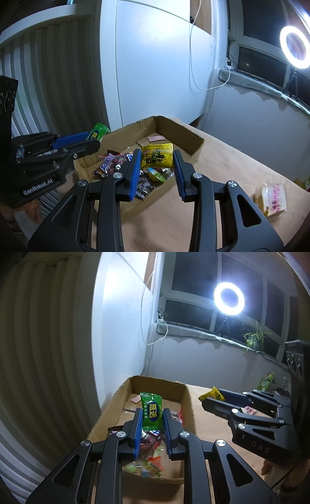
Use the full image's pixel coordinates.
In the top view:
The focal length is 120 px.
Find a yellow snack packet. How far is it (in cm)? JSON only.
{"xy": [157, 158], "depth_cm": 11.3}
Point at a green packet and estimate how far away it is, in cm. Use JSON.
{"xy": [99, 131], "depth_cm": 14.7}
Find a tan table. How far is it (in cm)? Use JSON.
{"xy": [232, 174], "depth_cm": 23.5}
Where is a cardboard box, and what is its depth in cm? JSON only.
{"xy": [180, 130], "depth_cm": 30.8}
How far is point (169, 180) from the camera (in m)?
0.17
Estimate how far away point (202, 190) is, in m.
0.06
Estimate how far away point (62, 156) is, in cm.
8.7
